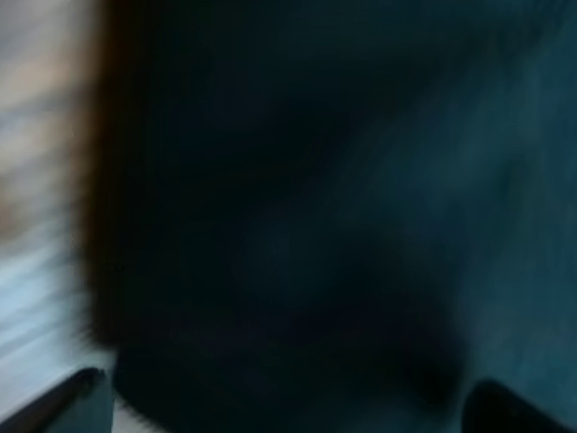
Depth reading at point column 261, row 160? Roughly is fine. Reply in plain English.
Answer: I'd estimate 11 cm.
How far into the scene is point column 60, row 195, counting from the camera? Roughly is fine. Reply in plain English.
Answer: 10 cm from the camera.
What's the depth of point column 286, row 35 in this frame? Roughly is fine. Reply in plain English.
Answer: Estimated at 11 cm.
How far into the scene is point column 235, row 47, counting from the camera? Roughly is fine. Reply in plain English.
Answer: It's about 10 cm away.
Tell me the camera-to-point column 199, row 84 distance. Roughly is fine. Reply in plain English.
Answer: Approximately 10 cm.
